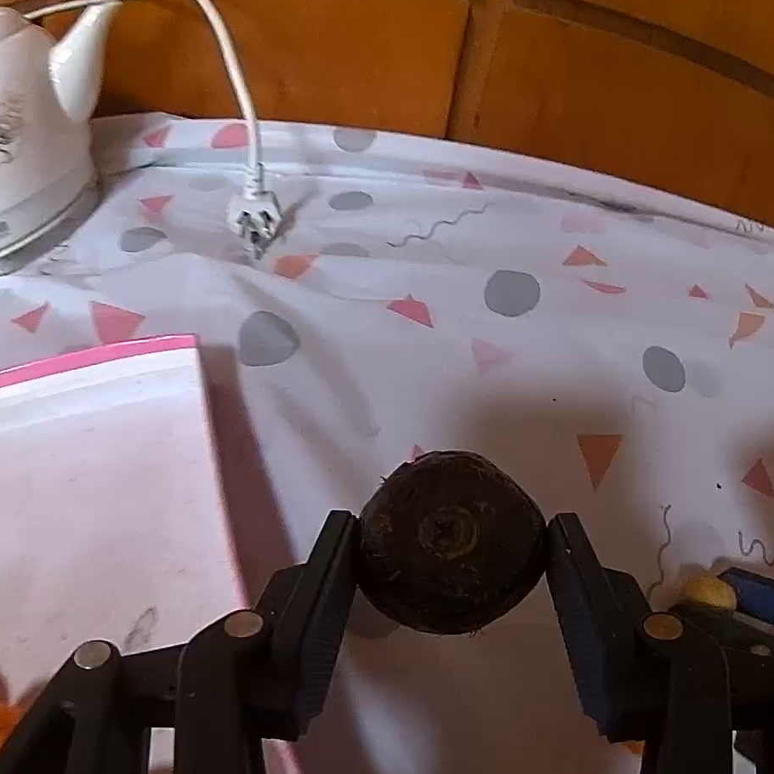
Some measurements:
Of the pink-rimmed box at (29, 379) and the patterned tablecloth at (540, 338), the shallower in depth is the pink-rimmed box.
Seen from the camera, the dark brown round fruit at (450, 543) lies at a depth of 10cm.
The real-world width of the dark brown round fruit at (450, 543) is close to 4cm.
